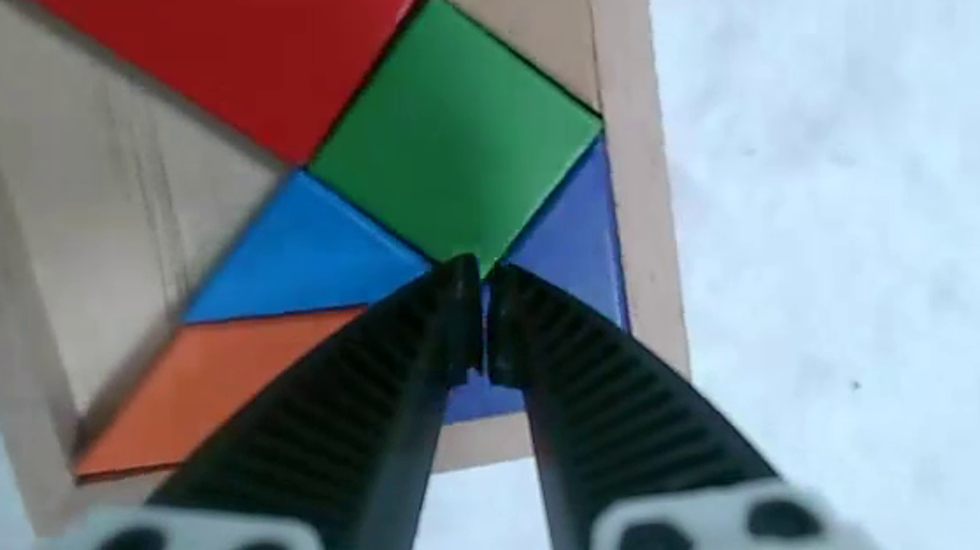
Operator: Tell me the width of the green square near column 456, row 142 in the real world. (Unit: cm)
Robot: 3.4 cm
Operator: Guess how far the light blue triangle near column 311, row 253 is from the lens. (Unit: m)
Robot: 0.129 m
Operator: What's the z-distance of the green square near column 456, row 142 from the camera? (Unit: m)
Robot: 0.126 m
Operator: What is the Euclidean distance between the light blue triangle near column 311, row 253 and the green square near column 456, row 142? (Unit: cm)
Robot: 3.0 cm
